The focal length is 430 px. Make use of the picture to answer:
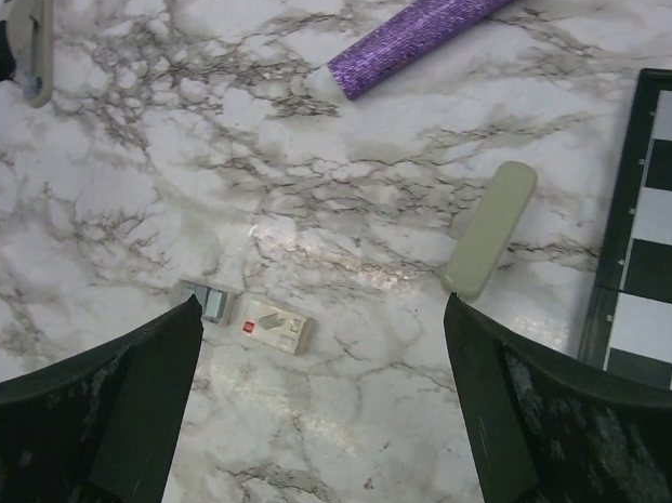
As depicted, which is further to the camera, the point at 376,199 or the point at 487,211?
the point at 376,199

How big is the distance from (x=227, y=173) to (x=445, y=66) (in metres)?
0.216

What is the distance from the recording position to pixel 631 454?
0.180 ft

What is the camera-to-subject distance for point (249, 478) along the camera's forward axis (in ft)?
1.097

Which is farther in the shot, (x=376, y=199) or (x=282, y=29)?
(x=282, y=29)

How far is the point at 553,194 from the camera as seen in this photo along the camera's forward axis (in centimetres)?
31.3

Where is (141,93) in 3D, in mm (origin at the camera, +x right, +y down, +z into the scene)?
(-210, -170, 457)

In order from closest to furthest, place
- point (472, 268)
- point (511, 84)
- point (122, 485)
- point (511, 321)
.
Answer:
point (122, 485)
point (472, 268)
point (511, 321)
point (511, 84)

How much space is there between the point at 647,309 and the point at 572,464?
249 millimetres

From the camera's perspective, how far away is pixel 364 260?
1.132ft

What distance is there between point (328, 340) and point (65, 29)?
502mm

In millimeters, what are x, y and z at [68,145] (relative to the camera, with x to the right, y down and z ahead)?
(-298, -118, 473)

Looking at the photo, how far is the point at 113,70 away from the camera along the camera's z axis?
1.566 feet

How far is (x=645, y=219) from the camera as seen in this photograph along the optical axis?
27.3 centimetres

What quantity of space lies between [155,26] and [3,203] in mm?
266

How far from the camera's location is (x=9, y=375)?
429mm

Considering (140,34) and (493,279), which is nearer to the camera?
(493,279)

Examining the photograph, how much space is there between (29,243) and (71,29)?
266 mm

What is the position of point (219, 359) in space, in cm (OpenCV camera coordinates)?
(-10.0, 9.3, 36.4)

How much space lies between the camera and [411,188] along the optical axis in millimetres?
346

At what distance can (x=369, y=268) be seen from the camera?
0.342 metres

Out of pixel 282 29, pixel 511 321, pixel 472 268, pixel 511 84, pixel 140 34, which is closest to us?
pixel 472 268

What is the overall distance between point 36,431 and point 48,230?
469 mm
